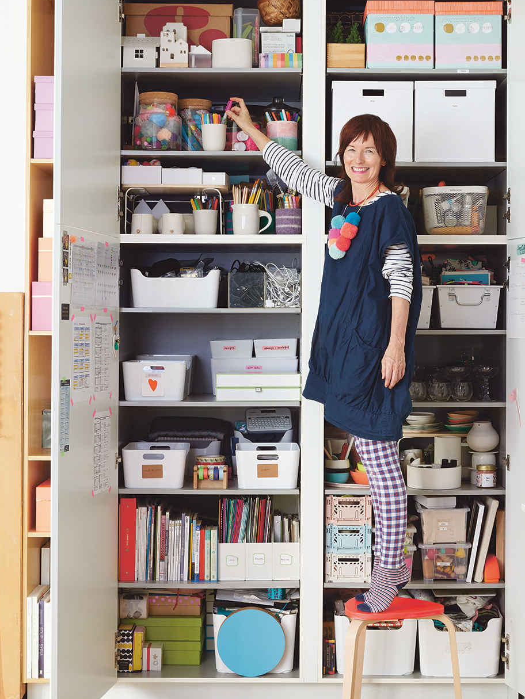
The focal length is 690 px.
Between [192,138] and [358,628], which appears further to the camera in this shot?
[192,138]

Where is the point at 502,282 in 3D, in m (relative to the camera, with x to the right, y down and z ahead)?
(0.93, -0.26, 2.64)

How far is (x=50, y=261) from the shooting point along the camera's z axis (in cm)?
248

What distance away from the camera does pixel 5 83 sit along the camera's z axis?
2768mm

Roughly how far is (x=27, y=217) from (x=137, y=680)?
1710 millimetres

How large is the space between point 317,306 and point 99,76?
3.53 ft

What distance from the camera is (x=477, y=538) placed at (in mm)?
2554

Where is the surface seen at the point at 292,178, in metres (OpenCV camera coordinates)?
(0.11, -0.61, 2.42)

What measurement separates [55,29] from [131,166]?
66cm

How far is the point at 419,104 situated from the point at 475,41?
0.31 meters

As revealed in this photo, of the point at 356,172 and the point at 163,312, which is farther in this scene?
the point at 163,312

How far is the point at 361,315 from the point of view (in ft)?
7.10

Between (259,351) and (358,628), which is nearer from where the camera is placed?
(358,628)

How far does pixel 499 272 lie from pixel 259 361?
3.44 feet

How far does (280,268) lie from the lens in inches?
101

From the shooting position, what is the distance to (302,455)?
250 cm

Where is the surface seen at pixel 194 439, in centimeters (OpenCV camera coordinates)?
(-26, 35, 270)

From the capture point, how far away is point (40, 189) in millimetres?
2521

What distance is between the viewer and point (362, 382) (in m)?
2.15

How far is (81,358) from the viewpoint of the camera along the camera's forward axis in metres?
2.15

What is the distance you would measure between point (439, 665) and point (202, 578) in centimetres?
92
